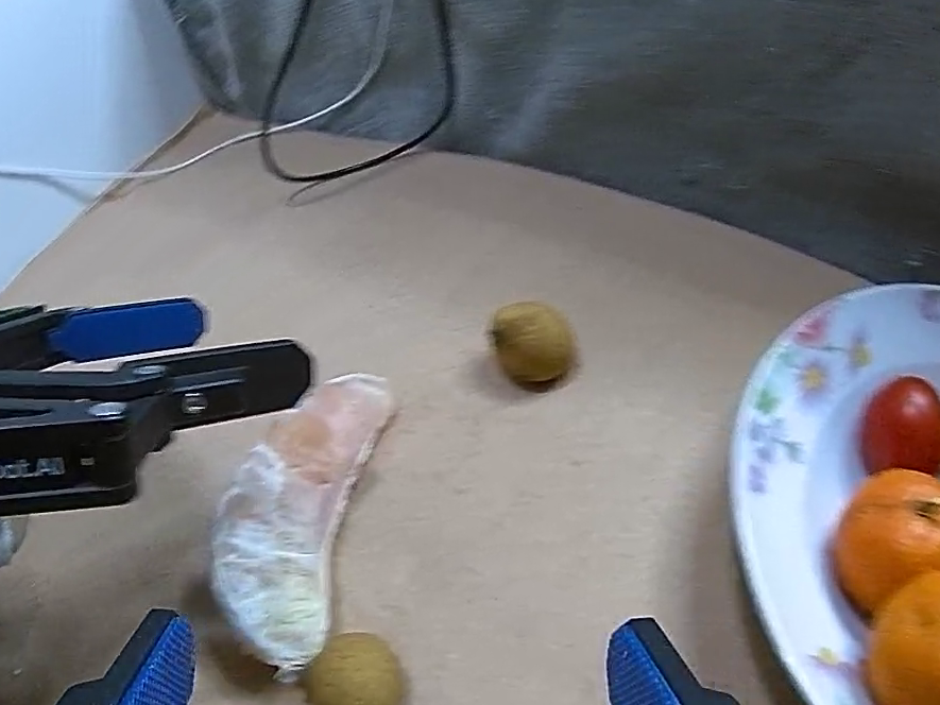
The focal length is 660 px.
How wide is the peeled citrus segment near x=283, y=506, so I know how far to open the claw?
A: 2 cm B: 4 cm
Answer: B: 4 cm
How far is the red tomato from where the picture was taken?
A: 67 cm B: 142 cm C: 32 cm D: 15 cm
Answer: D: 15 cm
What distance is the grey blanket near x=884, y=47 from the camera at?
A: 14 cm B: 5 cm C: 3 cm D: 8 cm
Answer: A: 14 cm
